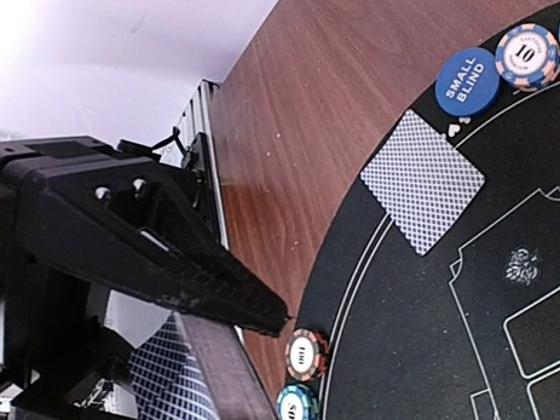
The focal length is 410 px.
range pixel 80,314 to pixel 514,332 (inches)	8.0
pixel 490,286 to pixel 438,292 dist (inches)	1.4
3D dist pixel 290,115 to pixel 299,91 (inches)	1.0
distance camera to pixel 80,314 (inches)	5.9
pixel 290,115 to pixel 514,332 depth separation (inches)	8.8
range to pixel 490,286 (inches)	7.8
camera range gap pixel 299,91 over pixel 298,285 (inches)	2.5
